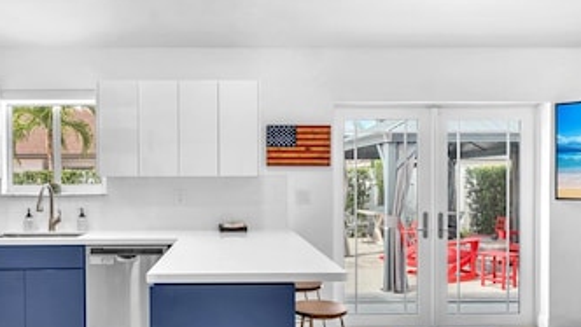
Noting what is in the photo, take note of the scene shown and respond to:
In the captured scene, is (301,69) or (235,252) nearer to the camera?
(235,252)

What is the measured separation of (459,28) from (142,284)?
3.17 m

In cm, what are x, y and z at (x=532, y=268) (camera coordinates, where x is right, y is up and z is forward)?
(214, -95, 506)

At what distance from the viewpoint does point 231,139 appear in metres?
4.16

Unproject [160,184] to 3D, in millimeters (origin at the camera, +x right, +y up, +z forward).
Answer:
(-1132, -182, 4451)

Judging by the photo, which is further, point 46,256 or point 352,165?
point 352,165

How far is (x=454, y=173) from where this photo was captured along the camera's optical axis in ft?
16.2

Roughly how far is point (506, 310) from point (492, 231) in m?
0.72

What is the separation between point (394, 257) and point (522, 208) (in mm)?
1229

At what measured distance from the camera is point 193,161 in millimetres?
4128

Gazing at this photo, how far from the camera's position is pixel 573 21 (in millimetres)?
4387

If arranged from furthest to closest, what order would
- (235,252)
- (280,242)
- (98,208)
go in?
(98,208) > (280,242) > (235,252)

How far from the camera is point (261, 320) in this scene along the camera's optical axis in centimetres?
247

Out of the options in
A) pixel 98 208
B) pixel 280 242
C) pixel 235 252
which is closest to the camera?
pixel 235 252

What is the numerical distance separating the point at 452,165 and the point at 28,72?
12.5 ft

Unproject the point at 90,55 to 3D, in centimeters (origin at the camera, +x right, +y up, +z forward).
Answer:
(-173, 93, 439)

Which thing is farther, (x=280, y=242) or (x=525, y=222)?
(x=525, y=222)

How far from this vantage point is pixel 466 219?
497 cm

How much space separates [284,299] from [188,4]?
2322 mm

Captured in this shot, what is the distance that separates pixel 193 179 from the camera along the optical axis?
14.8ft

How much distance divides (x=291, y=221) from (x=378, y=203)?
83 centimetres

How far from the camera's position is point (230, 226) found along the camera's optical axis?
4301 mm

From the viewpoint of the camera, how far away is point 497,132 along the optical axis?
5012 mm
